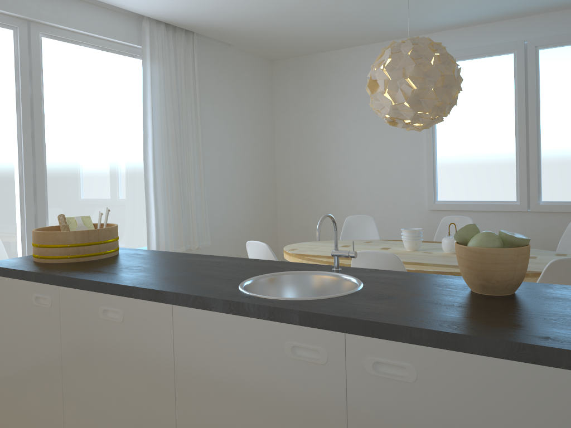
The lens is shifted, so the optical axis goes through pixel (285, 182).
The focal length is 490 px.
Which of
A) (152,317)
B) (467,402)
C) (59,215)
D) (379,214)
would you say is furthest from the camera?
(379,214)

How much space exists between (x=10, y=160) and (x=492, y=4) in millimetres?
3995

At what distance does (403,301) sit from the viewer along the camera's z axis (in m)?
1.36

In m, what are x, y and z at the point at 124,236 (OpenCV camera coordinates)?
(-1.39, 0.46, 4.26)

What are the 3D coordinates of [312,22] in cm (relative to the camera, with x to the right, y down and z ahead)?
(25, -148, 456)

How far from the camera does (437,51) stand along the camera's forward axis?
10.5 ft

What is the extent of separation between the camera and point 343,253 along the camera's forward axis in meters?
1.81

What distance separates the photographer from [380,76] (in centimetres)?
326

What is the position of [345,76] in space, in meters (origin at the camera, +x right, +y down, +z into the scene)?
(0.68, -1.20, 5.57)

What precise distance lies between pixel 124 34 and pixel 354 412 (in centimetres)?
379

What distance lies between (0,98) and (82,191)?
906 millimetres

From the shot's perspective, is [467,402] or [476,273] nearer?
[467,402]

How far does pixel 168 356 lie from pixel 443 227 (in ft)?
10.8

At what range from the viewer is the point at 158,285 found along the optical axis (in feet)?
5.43

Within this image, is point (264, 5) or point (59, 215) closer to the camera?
point (59, 215)

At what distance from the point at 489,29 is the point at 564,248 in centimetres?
220

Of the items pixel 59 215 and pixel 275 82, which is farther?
pixel 275 82

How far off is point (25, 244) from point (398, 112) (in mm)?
2750

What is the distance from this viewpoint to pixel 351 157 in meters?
5.57

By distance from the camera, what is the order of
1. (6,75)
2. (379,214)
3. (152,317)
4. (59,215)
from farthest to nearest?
(379,214)
(6,75)
(59,215)
(152,317)

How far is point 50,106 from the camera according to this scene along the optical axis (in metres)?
3.70

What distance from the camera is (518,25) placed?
181 inches

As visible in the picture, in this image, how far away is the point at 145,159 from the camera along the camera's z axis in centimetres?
432
